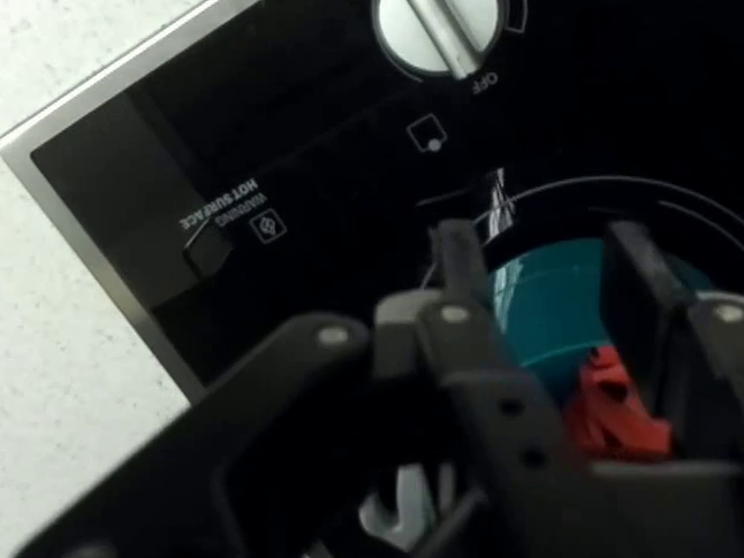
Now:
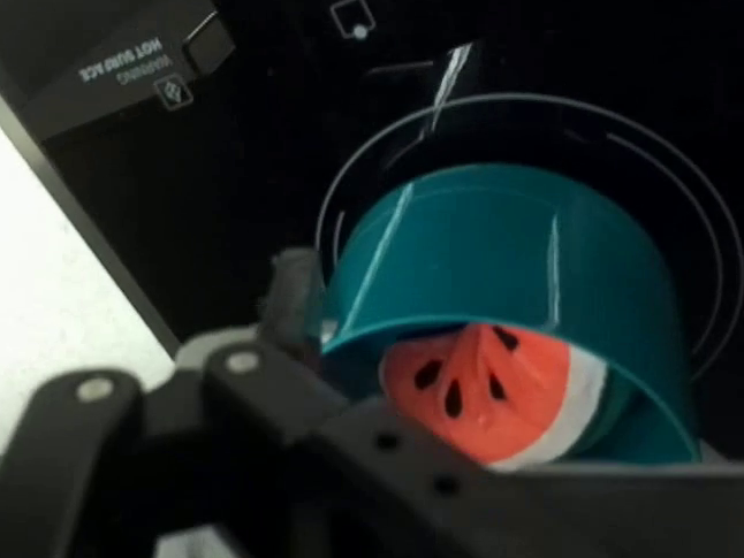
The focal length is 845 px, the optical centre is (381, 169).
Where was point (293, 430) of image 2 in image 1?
on the gripper
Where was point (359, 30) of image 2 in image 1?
[434, 143]
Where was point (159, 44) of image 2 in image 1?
[255, 183]
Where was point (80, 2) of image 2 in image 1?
[183, 158]
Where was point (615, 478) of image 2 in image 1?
on the gripper
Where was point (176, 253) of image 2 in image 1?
hidden
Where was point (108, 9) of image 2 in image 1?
[209, 161]
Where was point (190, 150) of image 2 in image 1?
[285, 280]
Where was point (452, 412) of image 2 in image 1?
hidden
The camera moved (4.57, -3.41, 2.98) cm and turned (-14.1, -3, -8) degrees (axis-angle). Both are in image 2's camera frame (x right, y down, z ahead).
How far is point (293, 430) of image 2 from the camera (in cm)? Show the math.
Match in image 1: it moves with the camera, so can't triangulate
Depth by eye ≈ 9.5 cm
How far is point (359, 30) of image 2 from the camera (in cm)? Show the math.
Match in image 1: (434, 143)
Lens distortion: small
Without the rotation = (434, 143) rotated by (14.1, 3, 8) degrees = (500, -60)
Disparity in x = 500 - 359 = 141 px
Pixels from centre = 500 - 381 = 119 px
Depth = (focal length * move right - pixels from centre * move ahead) / disparity = (845 * 4.57 - 119 * 2.98) / 141 = (3861.65 - 354.62) / 141 = 3507.03 / 141 = 24.9 cm
